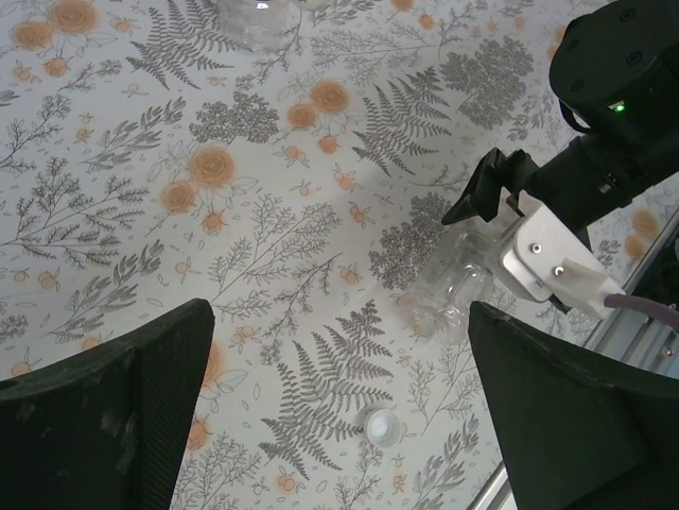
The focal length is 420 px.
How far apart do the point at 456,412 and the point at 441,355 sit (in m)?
0.053

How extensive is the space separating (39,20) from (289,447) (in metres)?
0.441

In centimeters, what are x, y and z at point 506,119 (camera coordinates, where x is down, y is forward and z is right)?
(-16.1, 48.9, 20.2)

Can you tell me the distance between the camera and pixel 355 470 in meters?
0.345

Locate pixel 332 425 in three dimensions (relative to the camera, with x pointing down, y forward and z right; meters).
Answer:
(0.143, 0.349, -0.002)

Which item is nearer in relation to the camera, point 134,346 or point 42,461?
point 42,461

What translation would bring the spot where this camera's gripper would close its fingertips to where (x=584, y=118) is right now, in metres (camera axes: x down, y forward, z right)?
(-0.098, 0.088, 0.142)

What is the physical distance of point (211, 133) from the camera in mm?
391

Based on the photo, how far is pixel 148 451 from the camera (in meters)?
0.102

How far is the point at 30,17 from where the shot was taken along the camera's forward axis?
0.376 meters

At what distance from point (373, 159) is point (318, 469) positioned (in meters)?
0.292

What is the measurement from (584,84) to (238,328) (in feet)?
0.971

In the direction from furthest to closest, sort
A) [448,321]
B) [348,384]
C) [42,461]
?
[448,321] → [348,384] → [42,461]

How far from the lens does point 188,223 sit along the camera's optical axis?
1.193 feet

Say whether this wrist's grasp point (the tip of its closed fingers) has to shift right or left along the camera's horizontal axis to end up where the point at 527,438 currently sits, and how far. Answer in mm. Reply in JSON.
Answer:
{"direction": "right", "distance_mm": 45}

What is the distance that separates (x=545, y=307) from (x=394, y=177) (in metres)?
0.210

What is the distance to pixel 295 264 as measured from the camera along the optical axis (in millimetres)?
378

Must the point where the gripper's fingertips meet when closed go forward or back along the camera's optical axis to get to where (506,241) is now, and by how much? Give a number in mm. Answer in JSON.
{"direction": "forward", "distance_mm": 112}

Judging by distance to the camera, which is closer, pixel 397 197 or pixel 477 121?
pixel 397 197

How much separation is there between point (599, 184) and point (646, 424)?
0.264 meters

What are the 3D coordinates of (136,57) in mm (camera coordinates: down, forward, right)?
(-188, 392, -190)

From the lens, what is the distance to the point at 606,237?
479 mm

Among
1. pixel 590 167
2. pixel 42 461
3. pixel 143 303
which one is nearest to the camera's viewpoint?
pixel 42 461

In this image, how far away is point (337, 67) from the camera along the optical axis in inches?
17.62

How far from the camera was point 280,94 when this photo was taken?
421mm

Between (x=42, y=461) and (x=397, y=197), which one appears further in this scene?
(x=397, y=197)

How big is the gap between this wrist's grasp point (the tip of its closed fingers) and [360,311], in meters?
0.236
